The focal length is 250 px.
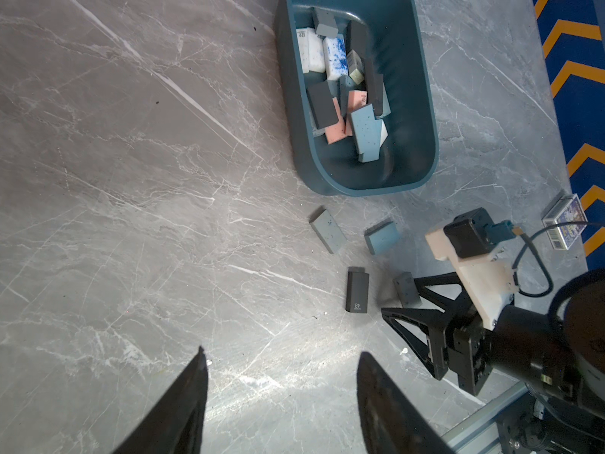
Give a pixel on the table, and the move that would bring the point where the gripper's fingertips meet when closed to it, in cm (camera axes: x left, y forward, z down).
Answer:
(87, 197), offset (18.5, 11.7, -7.3)

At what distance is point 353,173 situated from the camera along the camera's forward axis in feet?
1.063

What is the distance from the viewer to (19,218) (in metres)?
0.192

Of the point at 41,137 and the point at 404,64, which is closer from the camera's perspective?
the point at 41,137

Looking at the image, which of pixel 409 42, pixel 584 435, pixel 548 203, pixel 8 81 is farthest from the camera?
pixel 548 203

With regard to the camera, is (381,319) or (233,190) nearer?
(233,190)

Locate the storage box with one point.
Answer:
[414, 118]

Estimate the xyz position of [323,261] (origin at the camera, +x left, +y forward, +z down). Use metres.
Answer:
(-0.023, 0.304, 0.038)

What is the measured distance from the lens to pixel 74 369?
0.665 ft

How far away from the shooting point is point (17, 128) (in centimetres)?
19.5

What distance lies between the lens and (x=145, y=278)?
0.228 m

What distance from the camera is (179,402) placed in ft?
0.226

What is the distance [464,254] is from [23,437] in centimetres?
38.7

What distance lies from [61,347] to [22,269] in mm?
67

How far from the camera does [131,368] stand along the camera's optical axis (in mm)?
220

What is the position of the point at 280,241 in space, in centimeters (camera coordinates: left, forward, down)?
(2.6, 28.4, 1.5)

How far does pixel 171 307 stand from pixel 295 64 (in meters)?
0.243

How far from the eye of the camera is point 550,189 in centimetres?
50.8

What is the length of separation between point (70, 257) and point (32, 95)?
134 mm
